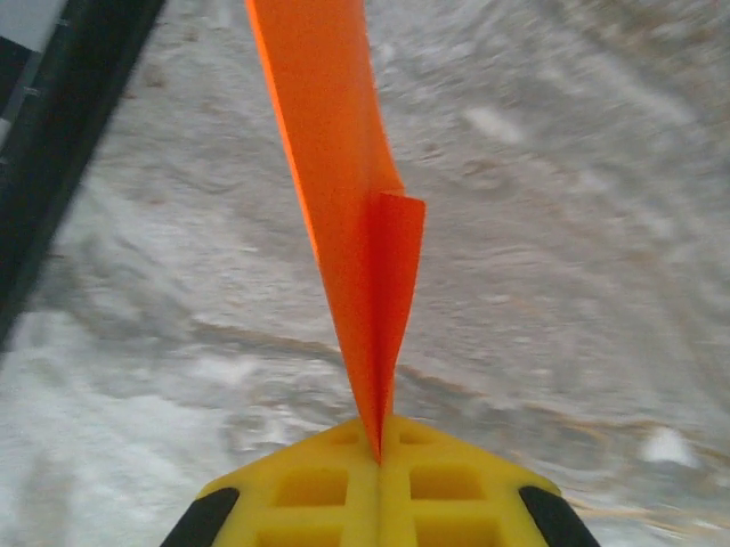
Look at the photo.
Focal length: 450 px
How far apart, point to point, are pixel (317, 239) and pixel (542, 146) in inches?
7.7 in
How far apart, point to point, are pixel (244, 165) and pixel (447, 476) in inches?
8.8 in
How far apart, point to point, are pixel (47, 201) and pixel (163, 433) in inches?
6.0 in
is the camera less than 4 in away from pixel (447, 476)
yes
